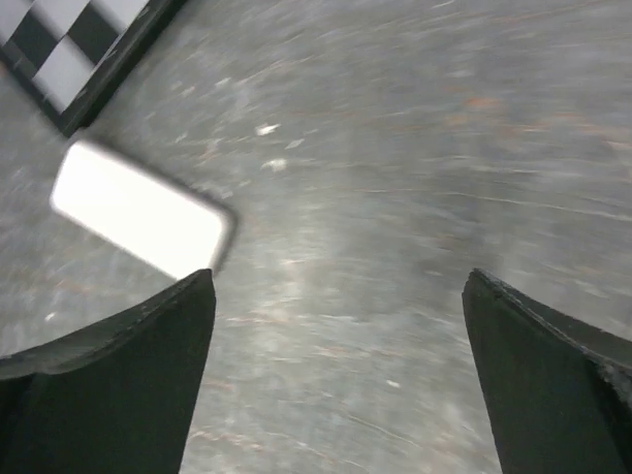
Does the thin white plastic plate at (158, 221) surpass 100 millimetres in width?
nope
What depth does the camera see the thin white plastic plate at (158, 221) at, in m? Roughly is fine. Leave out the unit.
0.30
